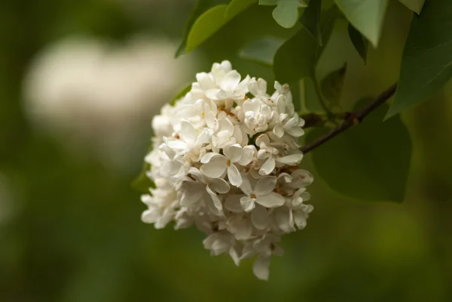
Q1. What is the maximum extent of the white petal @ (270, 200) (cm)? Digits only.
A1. 1.4

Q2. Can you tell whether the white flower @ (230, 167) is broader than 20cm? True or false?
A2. False

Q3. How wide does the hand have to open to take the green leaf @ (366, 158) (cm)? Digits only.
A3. 5.8

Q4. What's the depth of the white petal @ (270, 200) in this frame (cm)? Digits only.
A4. 45.6

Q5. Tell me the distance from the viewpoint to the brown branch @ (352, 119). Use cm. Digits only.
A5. 50.5

